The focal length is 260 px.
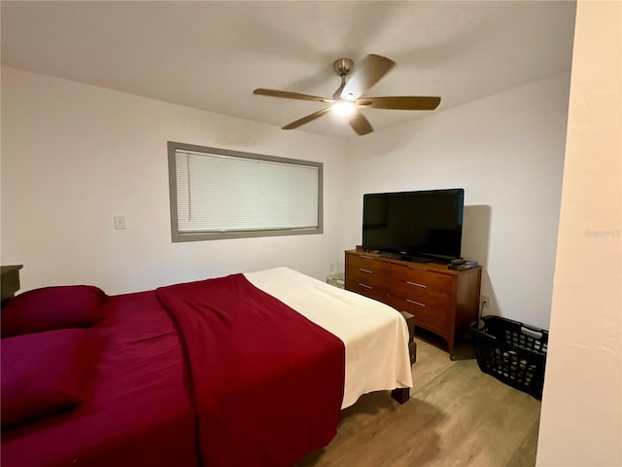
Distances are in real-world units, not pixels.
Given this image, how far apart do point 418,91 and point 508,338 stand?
2.28m

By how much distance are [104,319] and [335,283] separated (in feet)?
8.38

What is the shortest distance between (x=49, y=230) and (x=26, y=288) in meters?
0.49

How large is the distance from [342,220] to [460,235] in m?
1.86

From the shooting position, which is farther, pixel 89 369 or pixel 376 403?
pixel 376 403

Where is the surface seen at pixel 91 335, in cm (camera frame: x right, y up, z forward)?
(-106, -49, 124)

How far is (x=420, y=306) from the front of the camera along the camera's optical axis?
7.86 feet

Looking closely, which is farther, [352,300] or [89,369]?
[352,300]

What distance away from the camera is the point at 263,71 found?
195 centimetres

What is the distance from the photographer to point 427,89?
7.19 ft

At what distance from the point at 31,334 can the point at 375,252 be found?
276 cm

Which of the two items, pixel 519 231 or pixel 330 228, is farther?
pixel 330 228

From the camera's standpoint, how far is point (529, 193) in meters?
2.13

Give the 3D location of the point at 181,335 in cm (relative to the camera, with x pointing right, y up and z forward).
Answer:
(-68, -53, 134)

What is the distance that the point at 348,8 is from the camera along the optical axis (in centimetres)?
133

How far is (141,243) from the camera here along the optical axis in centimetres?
248

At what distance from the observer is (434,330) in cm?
229

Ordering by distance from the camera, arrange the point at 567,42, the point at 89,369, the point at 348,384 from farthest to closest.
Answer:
1. the point at 567,42
2. the point at 348,384
3. the point at 89,369

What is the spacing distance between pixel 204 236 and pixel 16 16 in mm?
1921

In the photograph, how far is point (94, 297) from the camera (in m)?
1.61

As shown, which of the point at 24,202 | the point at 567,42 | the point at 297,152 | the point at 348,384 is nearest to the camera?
the point at 348,384

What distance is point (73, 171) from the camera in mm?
2160

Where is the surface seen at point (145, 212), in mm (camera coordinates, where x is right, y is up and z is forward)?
(-1609, 203, 2480)
